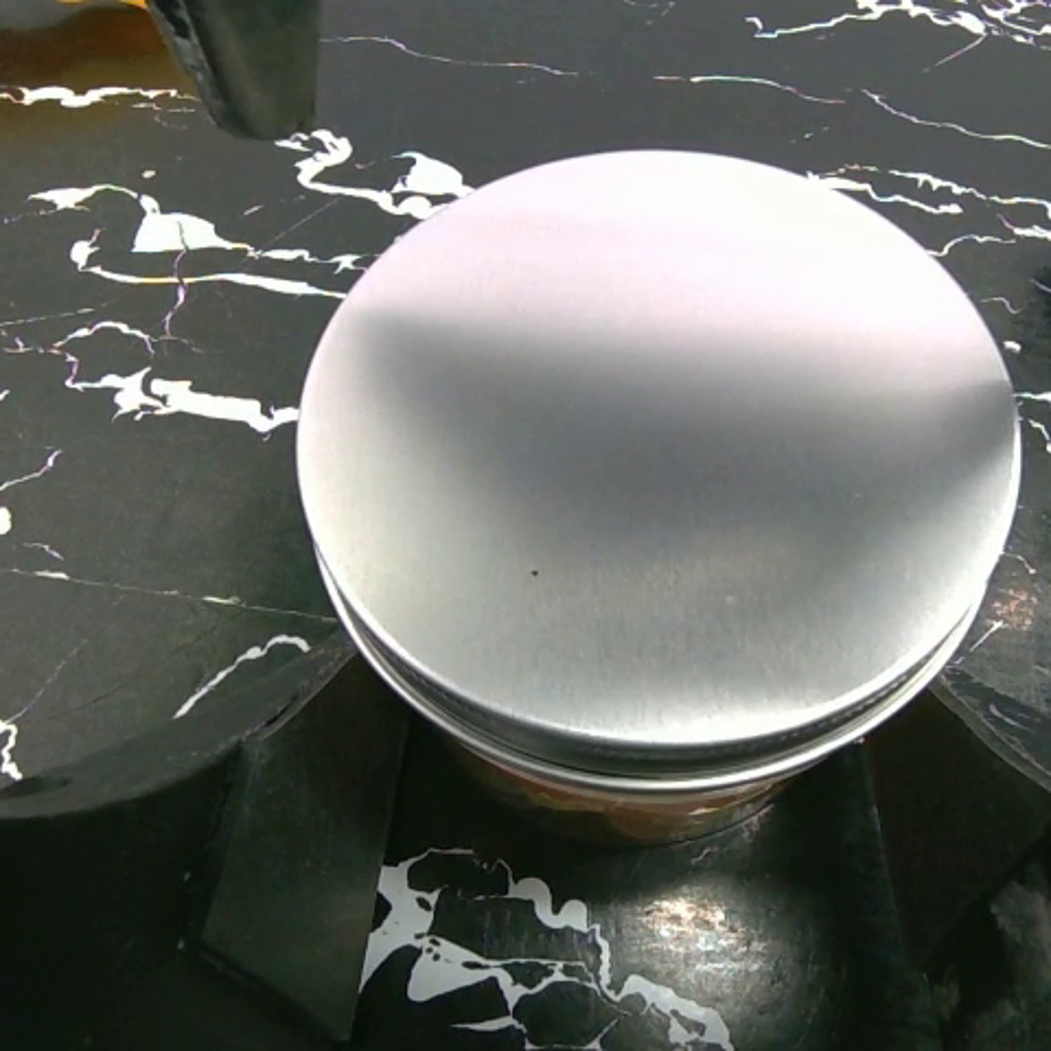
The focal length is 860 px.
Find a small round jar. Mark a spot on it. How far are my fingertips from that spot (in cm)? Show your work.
Where the fingertips would meet: at (644, 644), depth ≈ 14.9 cm
Small round jar: at (660, 425), depth ≈ 9.5 cm
Ahead = object depth - fingertip depth = 9.5 - 14.9 = -5.4 cm
Right of the fingertips ≈ 0.2 cm
Down from the fingertips ≈ -3.1 cm
Distance = √(ahead² + right² + down²) = √((-5.4)² + 0.2² + (-3.1)²) = 6.2 cm
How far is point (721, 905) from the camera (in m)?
0.14
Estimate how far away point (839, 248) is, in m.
0.11
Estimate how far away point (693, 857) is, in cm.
14.1
